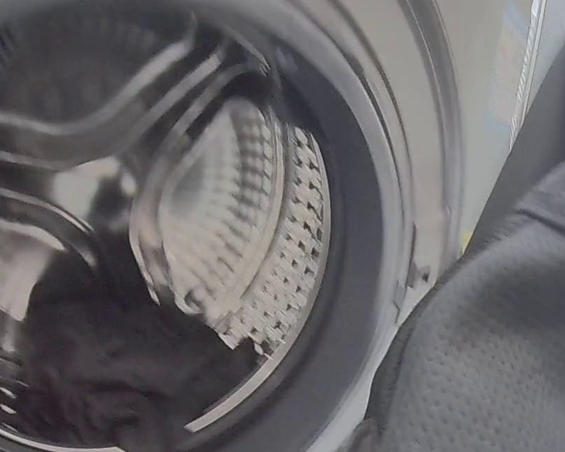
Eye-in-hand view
the spot at pixel <508, 17> depth value: 23 cm
measured depth of the spot at pixel <171, 425>: 28 cm
dist the spot at pixel <72, 180> to the spot at pixel <244, 168>: 23 cm
farther object (the spot at pixel <72, 180> | the spot at pixel <271, 232>): The spot at pixel <271, 232>
measured depth of the spot at pixel <350, 287>: 27 cm
depth of the spot at pixel <244, 168>: 52 cm
the spot at pixel <99, 341> camera distance: 34 cm
